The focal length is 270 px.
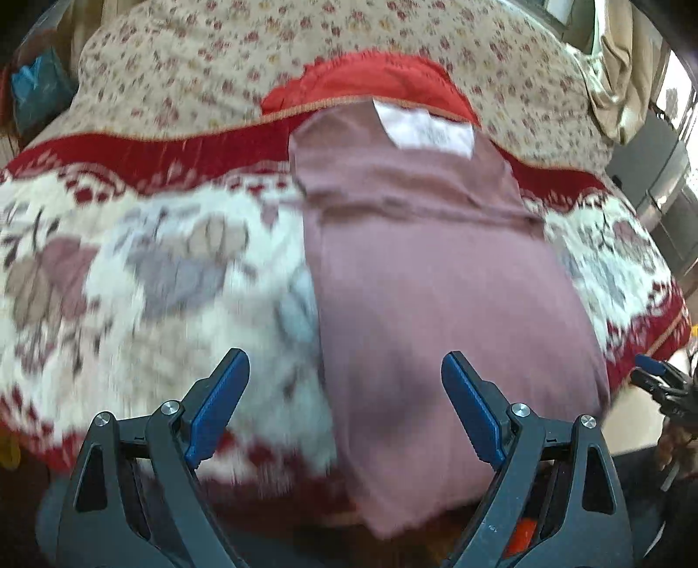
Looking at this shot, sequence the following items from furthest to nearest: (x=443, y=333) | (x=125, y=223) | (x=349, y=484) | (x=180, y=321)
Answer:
1. (x=125, y=223)
2. (x=443, y=333)
3. (x=180, y=321)
4. (x=349, y=484)

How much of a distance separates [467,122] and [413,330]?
0.380 m

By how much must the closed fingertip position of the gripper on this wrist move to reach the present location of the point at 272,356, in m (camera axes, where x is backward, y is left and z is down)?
(-0.053, 0.052, 0.015)

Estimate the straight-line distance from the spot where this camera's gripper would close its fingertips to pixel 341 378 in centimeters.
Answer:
5.2

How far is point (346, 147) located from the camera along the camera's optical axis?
1.029 ft

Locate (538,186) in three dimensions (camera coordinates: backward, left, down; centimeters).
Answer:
(-49.1, -46.3, -23.9)

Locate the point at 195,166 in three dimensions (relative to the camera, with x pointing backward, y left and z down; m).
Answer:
(-0.316, 0.215, -0.171)

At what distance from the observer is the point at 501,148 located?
0.430 meters

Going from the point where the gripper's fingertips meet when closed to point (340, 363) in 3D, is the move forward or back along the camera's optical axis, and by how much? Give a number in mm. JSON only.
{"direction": "forward", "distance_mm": 49}

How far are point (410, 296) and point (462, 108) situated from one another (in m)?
0.396

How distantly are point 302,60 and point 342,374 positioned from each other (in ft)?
1.742

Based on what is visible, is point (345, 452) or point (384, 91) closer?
point (345, 452)

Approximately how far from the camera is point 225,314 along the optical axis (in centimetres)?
19.3

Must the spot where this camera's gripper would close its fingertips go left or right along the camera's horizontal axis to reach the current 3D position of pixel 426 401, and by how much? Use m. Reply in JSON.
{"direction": "right", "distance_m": 0.059}

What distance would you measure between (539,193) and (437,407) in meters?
0.584

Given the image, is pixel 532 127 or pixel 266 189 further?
pixel 532 127

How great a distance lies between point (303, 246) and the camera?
0.250 meters

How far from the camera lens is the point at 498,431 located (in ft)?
0.205

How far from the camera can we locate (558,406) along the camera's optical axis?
0.195 m

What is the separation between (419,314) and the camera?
0.215m

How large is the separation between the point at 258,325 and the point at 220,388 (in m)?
0.113

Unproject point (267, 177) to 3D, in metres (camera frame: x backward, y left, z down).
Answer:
(-0.320, 0.101, -0.141)

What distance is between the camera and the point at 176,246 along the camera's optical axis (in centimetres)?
22.8

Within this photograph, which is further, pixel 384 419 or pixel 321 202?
pixel 321 202

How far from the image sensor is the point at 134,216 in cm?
24.7

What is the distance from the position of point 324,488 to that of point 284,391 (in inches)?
3.13

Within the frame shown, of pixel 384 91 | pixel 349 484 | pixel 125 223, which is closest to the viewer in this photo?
pixel 349 484
